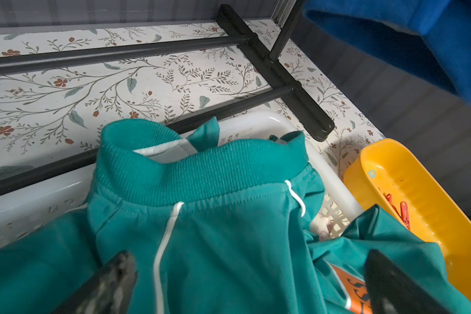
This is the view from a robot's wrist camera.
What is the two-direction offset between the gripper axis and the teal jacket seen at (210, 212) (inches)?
left by 0.9in and down by 1.2in
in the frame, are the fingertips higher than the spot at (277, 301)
yes
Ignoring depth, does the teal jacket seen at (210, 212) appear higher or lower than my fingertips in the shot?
higher
